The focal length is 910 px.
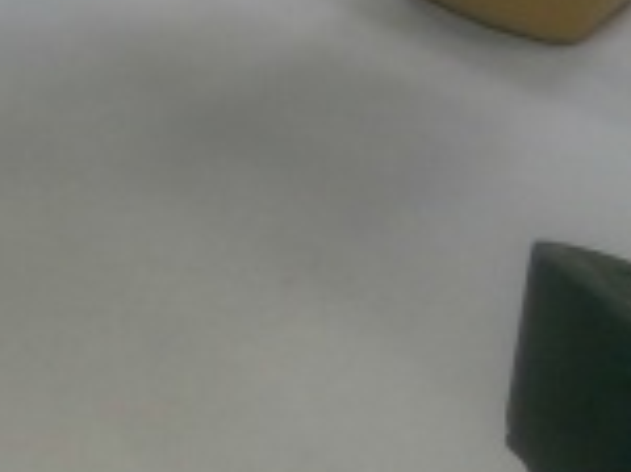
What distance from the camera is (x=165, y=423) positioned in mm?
207

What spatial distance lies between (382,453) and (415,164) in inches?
3.78

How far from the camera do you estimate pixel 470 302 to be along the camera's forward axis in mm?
235

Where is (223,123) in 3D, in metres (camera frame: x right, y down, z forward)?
(-0.029, -0.035, 0.284)

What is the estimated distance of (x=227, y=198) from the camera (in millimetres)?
260

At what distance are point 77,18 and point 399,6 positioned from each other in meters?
0.116

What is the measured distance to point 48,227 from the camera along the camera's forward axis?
251 millimetres

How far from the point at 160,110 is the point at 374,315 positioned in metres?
0.104

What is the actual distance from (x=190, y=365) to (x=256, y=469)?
0.106ft

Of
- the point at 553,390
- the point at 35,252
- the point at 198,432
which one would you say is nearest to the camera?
the point at 553,390

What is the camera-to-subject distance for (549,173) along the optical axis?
0.883ft

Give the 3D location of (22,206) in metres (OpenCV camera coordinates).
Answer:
(-0.086, -0.009, 0.256)

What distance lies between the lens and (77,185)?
263mm

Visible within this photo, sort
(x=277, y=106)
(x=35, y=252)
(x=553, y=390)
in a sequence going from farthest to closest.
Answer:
(x=277, y=106), (x=35, y=252), (x=553, y=390)

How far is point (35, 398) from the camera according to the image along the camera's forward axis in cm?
21.0

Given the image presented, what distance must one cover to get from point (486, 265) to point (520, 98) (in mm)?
72

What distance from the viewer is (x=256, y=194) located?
26.1cm

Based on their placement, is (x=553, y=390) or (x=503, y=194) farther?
(x=503, y=194)

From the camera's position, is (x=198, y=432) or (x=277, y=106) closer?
(x=198, y=432)

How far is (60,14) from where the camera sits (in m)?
0.330

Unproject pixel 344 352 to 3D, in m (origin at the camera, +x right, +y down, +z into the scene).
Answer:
(0.006, 0.028, 0.223)

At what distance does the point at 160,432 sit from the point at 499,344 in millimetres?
82

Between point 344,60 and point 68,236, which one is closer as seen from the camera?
point 68,236
